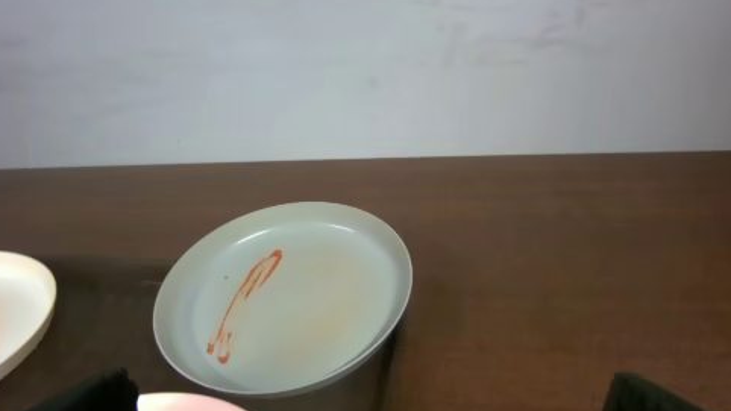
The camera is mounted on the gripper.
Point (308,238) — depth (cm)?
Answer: roughly 43.0 centimeters
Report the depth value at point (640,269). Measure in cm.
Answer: roughly 38.6 centimeters
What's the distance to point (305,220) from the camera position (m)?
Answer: roughly 0.437 meters
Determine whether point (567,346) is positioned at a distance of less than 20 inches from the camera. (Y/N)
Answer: Y
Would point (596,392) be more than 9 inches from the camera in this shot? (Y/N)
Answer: Y
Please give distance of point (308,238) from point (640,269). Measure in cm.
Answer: roughly 27.2 centimeters
